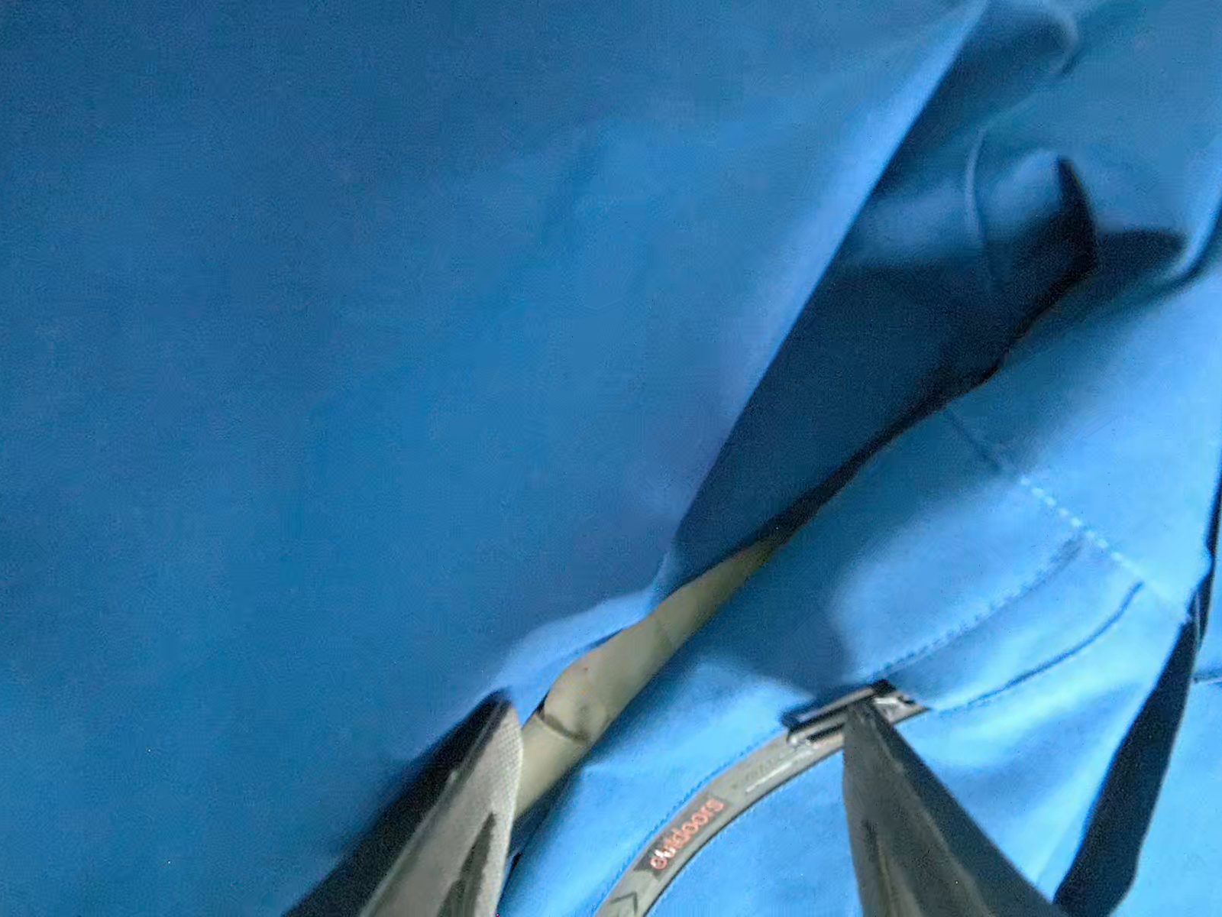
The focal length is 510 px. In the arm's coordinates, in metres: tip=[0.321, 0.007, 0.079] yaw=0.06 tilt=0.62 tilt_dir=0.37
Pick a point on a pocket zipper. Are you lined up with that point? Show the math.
Pocket zipper: at (699, 818)
Going straight down, the gripper lands at: (661, 715)
Offset right in the image ~ 0.007 m
Offset up in the image ~ -0.028 m
Image right, in the arm's axes = (cos(yaw), sin(yaw)) = (cos(0.06), sin(0.06)) = (0.998, 0.060)
Image up, in the arm's axes = (-sin(yaw), cos(yaw)) = (-0.060, 0.998)
Move = offset right * image right + offset up * image up = 0.007 * (0.998, 0.060) + (-0.028) * (-0.060, 0.998) = (0.009, -0.028) m
Goal = tip + move = (0.321, 0.007) + (0.009, -0.028) = (0.330, -0.021) m
Distance to move = sqrt(0.009**2 + (-0.028)**2) = 0.029 m
Lined up (within 0.02 m)? 0.029 >= 0.02, so no
